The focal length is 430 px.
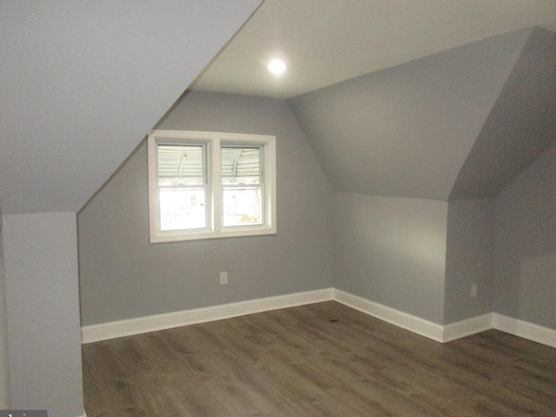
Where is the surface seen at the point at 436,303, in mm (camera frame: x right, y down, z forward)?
(1502, 899, 4123)

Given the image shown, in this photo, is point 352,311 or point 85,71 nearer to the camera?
point 85,71

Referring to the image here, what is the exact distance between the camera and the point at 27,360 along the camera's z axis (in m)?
2.33

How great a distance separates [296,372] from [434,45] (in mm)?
2607

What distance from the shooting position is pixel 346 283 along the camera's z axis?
17.0 ft

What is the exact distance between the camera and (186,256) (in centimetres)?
442

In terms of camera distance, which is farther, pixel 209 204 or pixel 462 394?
pixel 209 204

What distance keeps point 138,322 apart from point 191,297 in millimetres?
564

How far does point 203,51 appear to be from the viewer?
1722 millimetres

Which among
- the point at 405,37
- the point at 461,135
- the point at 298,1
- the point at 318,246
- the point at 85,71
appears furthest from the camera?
the point at 318,246

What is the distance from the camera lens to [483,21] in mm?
2517

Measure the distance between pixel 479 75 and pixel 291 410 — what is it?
2.60 metres

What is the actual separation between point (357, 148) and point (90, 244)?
2.73 metres

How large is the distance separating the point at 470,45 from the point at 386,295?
2650 millimetres

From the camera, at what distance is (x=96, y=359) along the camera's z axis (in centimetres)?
362

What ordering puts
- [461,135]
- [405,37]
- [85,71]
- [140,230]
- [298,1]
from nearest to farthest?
[85,71]
[298,1]
[405,37]
[461,135]
[140,230]

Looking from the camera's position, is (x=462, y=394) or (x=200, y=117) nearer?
(x=462, y=394)

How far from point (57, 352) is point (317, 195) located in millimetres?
3415

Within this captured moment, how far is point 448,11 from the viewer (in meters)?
2.36

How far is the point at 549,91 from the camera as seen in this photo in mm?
3204

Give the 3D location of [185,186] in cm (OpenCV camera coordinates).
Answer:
(-96, -23, 451)

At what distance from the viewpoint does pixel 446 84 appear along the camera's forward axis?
3.21m

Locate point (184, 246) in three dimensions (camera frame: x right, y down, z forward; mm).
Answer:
(-951, 393, 4413)
